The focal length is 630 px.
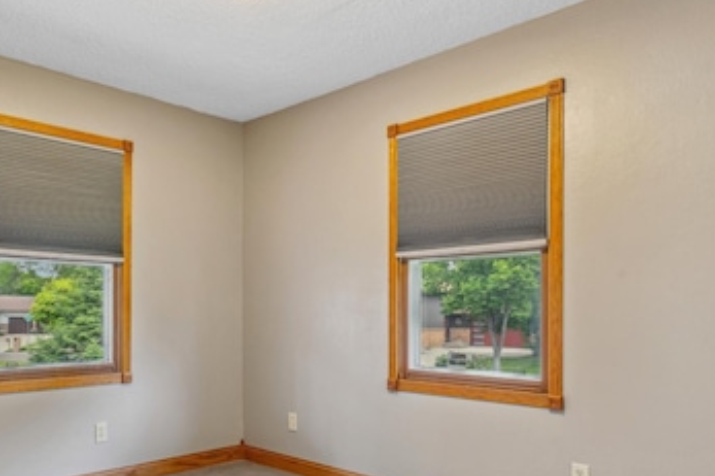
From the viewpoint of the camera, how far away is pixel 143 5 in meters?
2.96

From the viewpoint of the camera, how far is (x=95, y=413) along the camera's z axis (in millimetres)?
3612

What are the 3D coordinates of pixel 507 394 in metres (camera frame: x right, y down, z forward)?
(0.75, 0.82, 3.33)

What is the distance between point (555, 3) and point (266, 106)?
197 cm

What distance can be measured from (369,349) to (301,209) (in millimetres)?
1103

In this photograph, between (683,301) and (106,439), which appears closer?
(683,301)

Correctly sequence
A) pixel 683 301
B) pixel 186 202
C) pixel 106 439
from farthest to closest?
pixel 186 202
pixel 106 439
pixel 683 301

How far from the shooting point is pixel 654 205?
3011 millimetres

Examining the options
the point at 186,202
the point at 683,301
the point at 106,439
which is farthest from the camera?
the point at 186,202

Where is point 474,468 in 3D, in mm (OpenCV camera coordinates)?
(613, 1243, 3383)

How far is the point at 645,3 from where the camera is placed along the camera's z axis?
123 inches

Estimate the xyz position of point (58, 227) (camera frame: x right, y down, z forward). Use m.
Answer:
(-1.80, -0.07, 3.56)

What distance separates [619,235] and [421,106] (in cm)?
133

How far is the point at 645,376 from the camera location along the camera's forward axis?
2947mm

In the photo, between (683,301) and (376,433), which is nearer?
(683,301)

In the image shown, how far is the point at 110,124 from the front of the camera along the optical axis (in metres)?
3.92

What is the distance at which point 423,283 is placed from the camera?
12.7 feet

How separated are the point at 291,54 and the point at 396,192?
1000 mm

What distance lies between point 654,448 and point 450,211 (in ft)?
4.97

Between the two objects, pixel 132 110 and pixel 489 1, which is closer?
pixel 489 1

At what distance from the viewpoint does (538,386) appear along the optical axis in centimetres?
330

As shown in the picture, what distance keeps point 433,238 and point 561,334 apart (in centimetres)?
88

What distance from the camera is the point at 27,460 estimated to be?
3.24 meters
